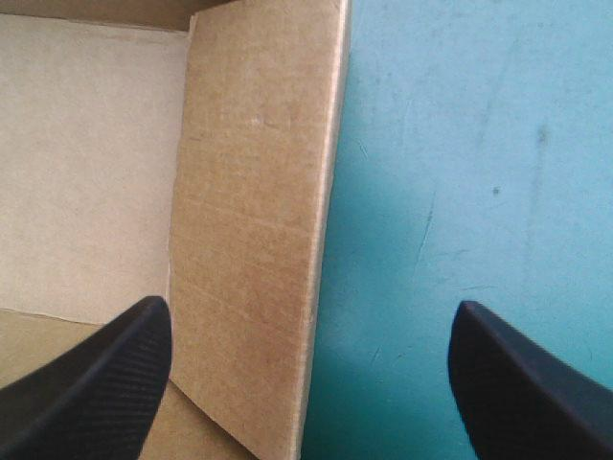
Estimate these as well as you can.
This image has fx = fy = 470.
Question: Where do I need to move, side to side and up and down, to be pointing at the box at pixel (x=167, y=150) (cm)?
Answer: 8 to the left, 1 up

Question: From where this photo was taken, how far away is the box at pixel (x=167, y=150) (cm)?
Answer: 27

